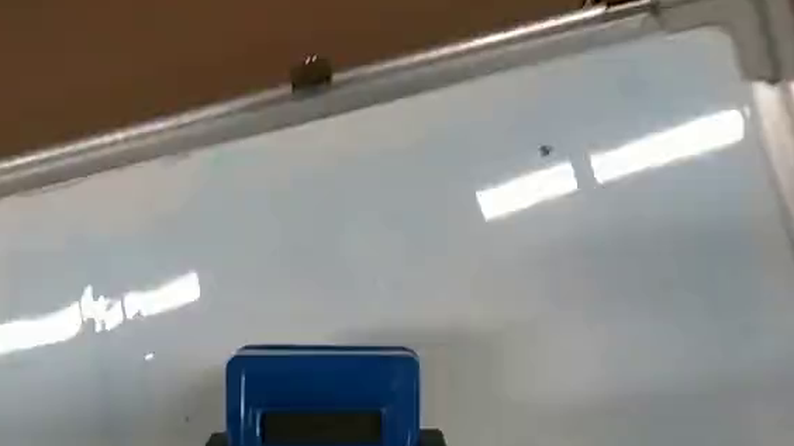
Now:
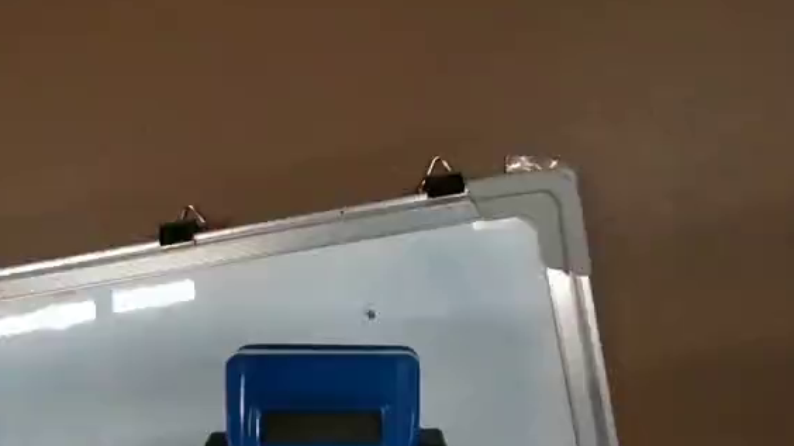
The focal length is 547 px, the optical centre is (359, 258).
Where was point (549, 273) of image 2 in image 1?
[754, 88]
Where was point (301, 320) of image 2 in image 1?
[461, 163]
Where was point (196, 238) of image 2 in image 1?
[333, 79]
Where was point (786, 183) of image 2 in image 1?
out of view
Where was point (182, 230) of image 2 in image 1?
[311, 72]
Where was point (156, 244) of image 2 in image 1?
[288, 89]
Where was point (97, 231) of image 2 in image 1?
[213, 90]
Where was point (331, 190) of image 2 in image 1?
[480, 23]
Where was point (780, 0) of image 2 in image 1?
out of view
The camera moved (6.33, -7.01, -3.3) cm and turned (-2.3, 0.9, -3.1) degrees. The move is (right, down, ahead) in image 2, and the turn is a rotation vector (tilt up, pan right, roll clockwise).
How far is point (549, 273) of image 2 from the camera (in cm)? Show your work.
Match in image 1: (754, 88)
Lens distortion: small
With the camera's turn undone = (754, 88) rotated by (2.3, -0.9, 3.1) degrees = (755, 87)
Disparity in x = 755 − 549 = 206 px
Pixels from centre = 755 − 359 = 396 px
Depth = (focal length × move right − pixels from centre × move ahead) / disparity = (547 × 6.33 − 396 × (-3.3)) / 206 = (3462.51 − (-1306.8)) / 206 = 4769.31 / 206 = 23.2 cm
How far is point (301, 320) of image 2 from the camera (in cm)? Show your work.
Match in image 1: (461, 163)
Lens distortion: small
With the camera's turn undone = (461, 163) rotated by (2.3, -0.9, 3.1) degrees = (458, 146)
Disparity in y = 146 − 320 = -174 px
Pixels from centre = 146 − 258 = -112 px
Depth = (focal length × move down − pixels from centre × move ahead) / disparity = (547 × (-7.01) − (-112) × (-3.3)) / (-174) = (-3834.47 − 369.6) / (-174) = -4204.07 / (-174) = 24.2 cm
